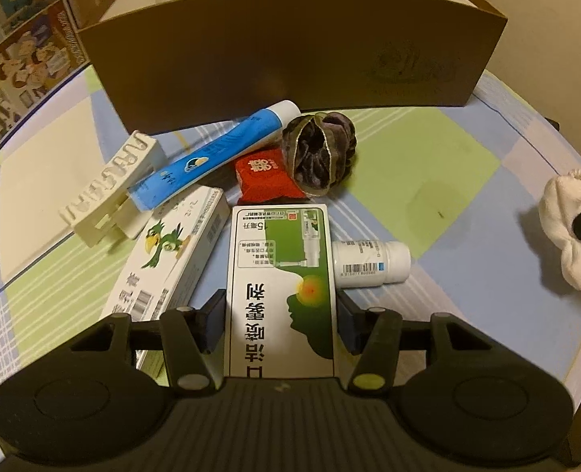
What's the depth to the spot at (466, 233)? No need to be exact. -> 8 in
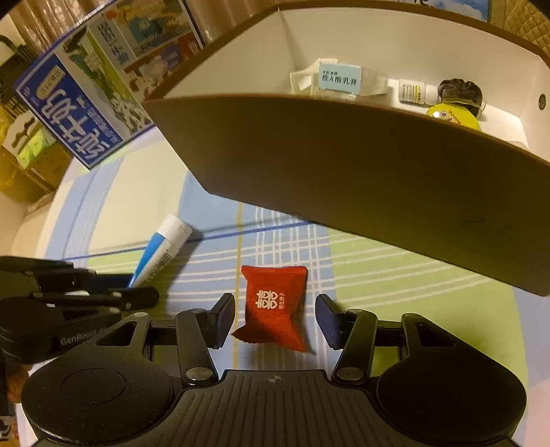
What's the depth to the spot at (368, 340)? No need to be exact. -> 3 in
